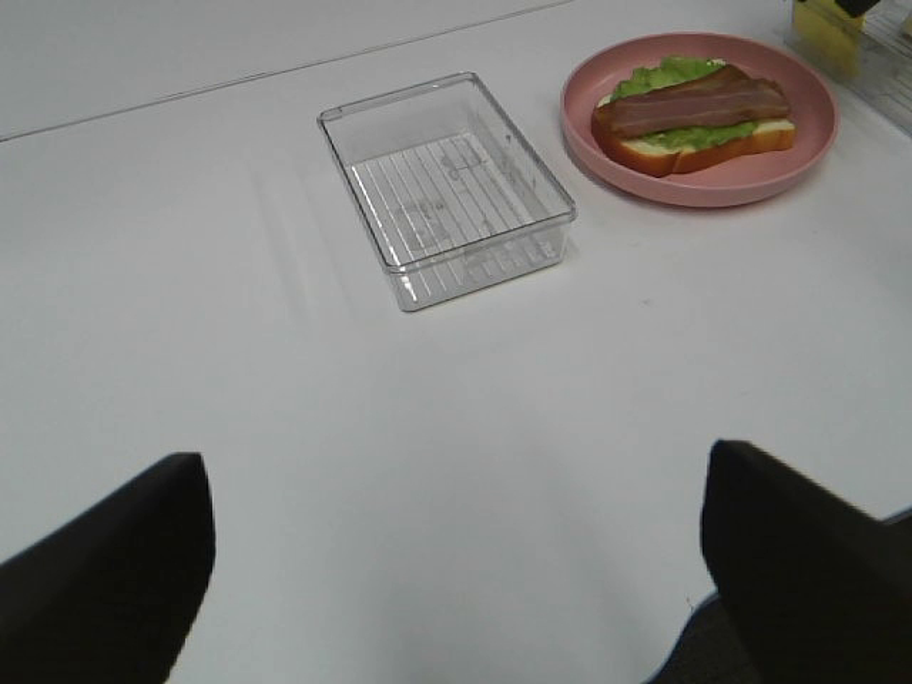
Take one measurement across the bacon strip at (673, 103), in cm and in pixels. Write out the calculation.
Actual size ≈ 14.3 cm
Opposite edges: (598, 114), (779, 88)
Size in the image = √((779 - 598)² + (114 - 88)²) = 183 px
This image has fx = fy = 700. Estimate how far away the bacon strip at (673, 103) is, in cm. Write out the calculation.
Distance from the camera = focal length × actual size / size in the image = 700 × 14.3 / 183 = 54.7 cm
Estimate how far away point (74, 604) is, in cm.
8.0
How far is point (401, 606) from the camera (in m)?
0.347
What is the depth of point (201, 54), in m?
0.709
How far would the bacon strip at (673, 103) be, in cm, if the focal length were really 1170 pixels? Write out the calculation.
Distance from the camera = focal length × actual size / size in the image = 1170 × 14.3 / 183 = 91.4 cm
